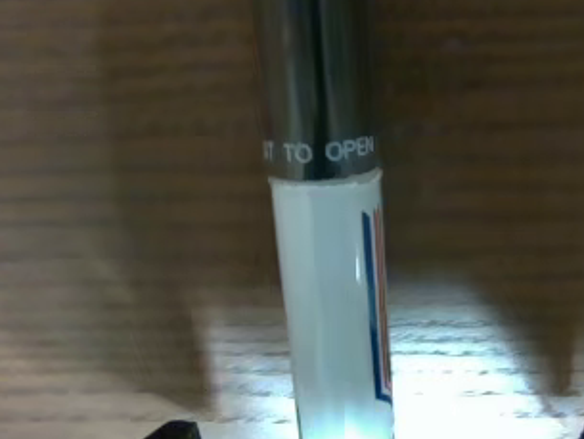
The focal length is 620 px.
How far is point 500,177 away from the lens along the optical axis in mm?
88

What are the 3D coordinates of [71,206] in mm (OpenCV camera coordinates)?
(-32, -2, 97)

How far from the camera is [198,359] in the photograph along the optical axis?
0.103 meters

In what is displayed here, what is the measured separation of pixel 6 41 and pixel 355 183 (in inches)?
2.04

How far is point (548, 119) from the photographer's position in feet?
0.279

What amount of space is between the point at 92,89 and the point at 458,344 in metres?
0.067

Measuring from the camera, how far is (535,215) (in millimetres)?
90

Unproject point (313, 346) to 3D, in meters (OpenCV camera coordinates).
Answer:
(0.003, 0.017, 0.082)

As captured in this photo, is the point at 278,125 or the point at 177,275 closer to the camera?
the point at 278,125

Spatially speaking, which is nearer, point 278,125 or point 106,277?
point 278,125

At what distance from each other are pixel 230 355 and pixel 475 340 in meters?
0.040

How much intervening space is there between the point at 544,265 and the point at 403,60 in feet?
0.125

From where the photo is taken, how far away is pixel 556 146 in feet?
0.282

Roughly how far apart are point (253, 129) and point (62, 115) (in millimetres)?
27

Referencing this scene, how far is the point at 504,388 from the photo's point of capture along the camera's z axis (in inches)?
3.90

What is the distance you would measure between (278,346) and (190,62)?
0.045 metres

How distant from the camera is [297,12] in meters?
0.075

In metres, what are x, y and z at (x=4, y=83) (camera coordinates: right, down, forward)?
(-0.039, -0.019, 0.093)

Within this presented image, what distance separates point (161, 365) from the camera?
105 mm

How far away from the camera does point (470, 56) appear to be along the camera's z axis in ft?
0.275
